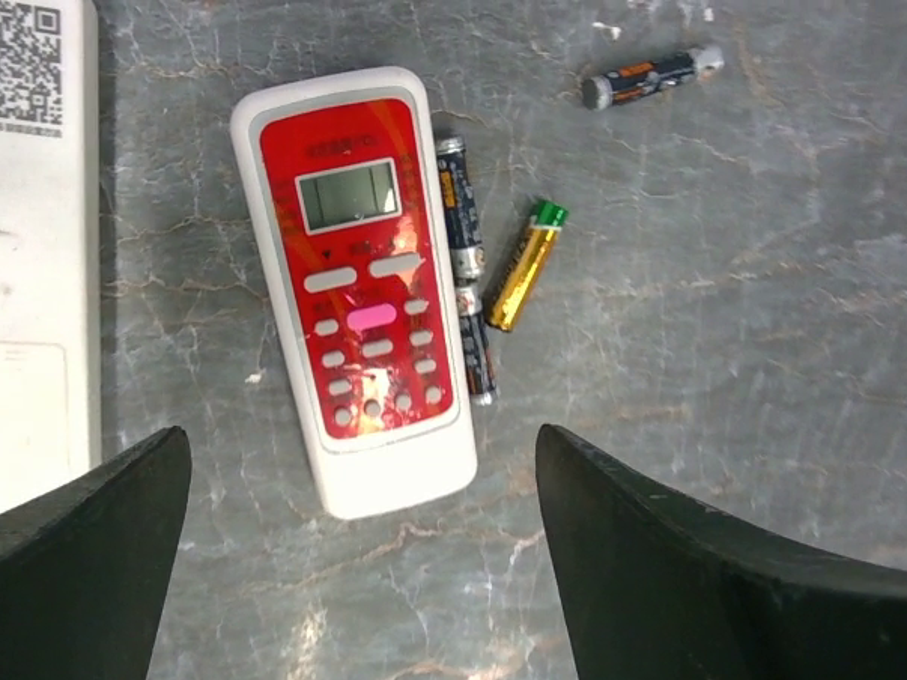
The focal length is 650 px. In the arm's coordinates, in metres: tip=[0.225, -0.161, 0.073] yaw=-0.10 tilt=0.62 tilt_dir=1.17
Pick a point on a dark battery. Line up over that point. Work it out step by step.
Dark battery: pixel (453, 172)
Spot straight below the gripper: (328, 381)
Offset right in the image ≈ 0.038 m
Offset up in the image ≈ 0.060 m
Image right, in the arm's axes = (cos(yaw), sin(yaw)) = (cos(-0.10), sin(-0.10)) = (0.995, -0.100)
Image up, in the arm's axes = (-sin(yaw), cos(yaw)) = (0.100, 0.995)
Move = offset right × image right + offset up × image up = 0.038 × (0.995, -0.100) + 0.060 × (0.100, 0.995) = (0.044, 0.056) m
Target = tip + move = (0.225, -0.161) + (0.044, 0.056) = (0.269, -0.105) m
Distance to move = √(0.044² + 0.056²) = 0.071 m
Already lined up (within 0.02 m)? 0.071 ≥ 0.02, so no
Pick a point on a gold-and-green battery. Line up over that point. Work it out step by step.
Gold-and-green battery: pixel (546, 221)
Spot straight below the gripper: (328, 381)
Offset right in the image ≈ 0.070 m
Offset up in the image ≈ 0.045 m
Image right, in the arm's axes = (cos(yaw), sin(yaw)) = (cos(-0.10), sin(-0.10)) = (0.995, -0.100)
Image up, in the arm's axes = (-sin(yaw), cos(yaw)) = (0.100, 0.995)
Move = offset right × image right + offset up × image up = 0.070 × (0.995, -0.100) + 0.045 × (0.100, 0.995) = (0.074, 0.038) m
Target = tip + move = (0.225, -0.161) + (0.074, 0.038) = (0.299, -0.123) m
Distance to move = √(0.074² + 0.038²) = 0.083 m
Already lined up (within 0.02 m)? 0.083 ≥ 0.02, so no
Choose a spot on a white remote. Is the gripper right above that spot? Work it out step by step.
White remote: pixel (5, 51)
Spot straight below the gripper: (328, 381)
Offset right in the image ≈ -0.074 m
Offset up in the image ≈ 0.087 m
Image right, in the arm's axes = (cos(yaw), sin(yaw)) = (cos(-0.10), sin(-0.10)) = (0.995, -0.100)
Image up, in the arm's axes = (-sin(yaw), cos(yaw)) = (0.100, 0.995)
Move = offset right × image right + offset up × image up = -0.074 × (0.995, -0.100) + 0.087 × (0.100, 0.995) = (-0.065, 0.094) m
Target = tip + move = (0.225, -0.161) + (-0.065, 0.094) = (0.160, -0.067) m
Distance to move = √((-0.065)² + 0.094²) = 0.114 m
Lined up (within 0.02 m)? 0.114 ≥ 0.02, so no
